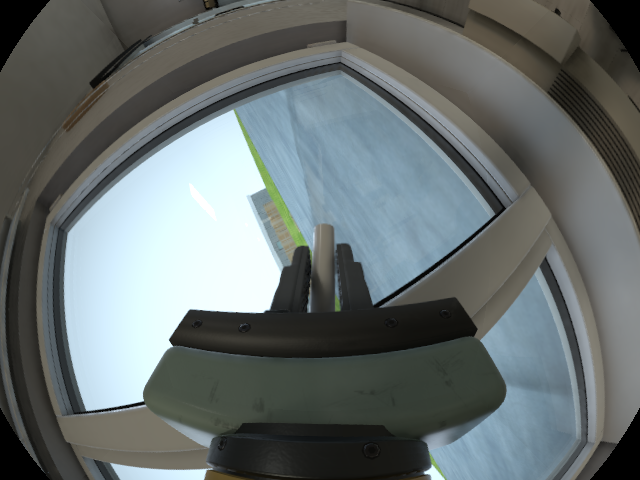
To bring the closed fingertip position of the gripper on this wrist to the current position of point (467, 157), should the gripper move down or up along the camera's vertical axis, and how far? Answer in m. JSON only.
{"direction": "up", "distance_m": 0.145}

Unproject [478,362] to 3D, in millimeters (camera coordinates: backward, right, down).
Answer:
(-43, 45, 35)

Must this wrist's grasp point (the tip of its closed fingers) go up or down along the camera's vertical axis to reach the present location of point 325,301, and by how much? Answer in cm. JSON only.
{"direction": "down", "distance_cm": 2.6}

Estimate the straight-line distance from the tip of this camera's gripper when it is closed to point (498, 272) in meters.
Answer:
0.192

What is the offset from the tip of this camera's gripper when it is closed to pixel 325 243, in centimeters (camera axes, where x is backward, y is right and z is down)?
(1.5, 0.1, -1.0)

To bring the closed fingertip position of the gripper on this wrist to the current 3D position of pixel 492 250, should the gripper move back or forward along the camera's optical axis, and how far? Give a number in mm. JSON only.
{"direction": "forward", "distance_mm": 24}

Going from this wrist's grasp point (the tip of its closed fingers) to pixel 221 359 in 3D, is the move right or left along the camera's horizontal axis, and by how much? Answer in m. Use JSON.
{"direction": "left", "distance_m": 0.033}

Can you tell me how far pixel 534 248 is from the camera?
206 mm

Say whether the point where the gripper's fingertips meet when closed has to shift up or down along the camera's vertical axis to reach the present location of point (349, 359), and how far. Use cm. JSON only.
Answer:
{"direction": "down", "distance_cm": 2.2}

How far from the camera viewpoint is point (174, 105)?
0.333m

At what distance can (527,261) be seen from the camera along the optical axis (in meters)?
0.200

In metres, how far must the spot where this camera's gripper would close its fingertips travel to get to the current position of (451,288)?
0.127

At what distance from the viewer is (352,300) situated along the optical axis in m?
0.097

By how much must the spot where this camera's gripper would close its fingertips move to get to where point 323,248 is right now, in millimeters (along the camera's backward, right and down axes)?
(17, 0, -6)

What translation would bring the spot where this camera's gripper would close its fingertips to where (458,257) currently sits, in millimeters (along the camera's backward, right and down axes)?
(-25, 137, 5)

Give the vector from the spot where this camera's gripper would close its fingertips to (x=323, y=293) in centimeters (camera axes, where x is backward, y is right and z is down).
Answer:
(3.0, 0.0, 2.1)

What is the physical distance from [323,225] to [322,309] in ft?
0.192

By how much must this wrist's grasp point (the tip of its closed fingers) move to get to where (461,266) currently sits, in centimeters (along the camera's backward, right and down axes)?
(-2.1, 13.8, 1.4)

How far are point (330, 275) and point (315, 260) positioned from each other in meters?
0.015
